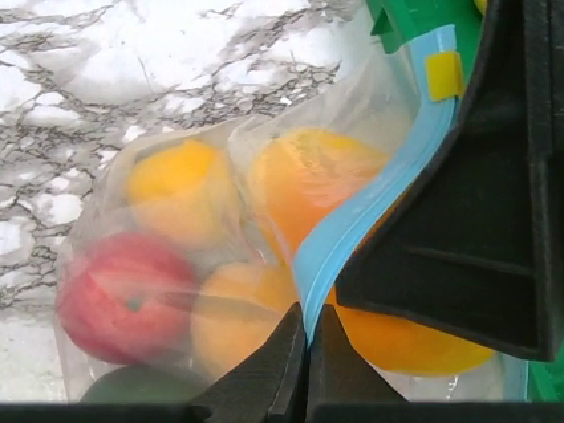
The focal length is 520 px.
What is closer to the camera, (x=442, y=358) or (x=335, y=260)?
(x=335, y=260)

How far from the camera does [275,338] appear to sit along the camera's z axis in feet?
0.370

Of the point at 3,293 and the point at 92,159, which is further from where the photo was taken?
the point at 92,159

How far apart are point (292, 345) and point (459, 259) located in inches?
2.50

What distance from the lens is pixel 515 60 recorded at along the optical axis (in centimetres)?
12.4

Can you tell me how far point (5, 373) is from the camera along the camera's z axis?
32.7 cm

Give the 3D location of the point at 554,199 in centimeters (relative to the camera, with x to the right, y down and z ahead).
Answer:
(6.4, -0.3, 11.6)

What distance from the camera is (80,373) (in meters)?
0.328

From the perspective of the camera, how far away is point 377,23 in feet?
1.354

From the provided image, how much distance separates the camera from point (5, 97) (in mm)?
384

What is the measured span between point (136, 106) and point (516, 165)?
313 millimetres

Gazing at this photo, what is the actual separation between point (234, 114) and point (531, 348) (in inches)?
11.98

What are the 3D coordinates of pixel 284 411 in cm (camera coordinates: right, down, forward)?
(0.0, 2.8, 7.2)

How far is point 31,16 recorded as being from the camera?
15.94 inches

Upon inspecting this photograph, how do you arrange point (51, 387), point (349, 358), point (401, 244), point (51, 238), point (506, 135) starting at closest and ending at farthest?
point (349, 358)
point (506, 135)
point (401, 244)
point (51, 387)
point (51, 238)

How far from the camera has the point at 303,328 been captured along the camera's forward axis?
0.396 ft

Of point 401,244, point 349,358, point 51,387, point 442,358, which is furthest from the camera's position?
point 51,387

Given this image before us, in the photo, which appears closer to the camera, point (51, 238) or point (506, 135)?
point (506, 135)

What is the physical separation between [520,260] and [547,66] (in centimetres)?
5.0

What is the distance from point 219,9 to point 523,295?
35.5 centimetres

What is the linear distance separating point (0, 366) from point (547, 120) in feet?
1.106

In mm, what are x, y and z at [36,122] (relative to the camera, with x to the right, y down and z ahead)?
(-167, -60, 380)

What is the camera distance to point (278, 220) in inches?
8.00
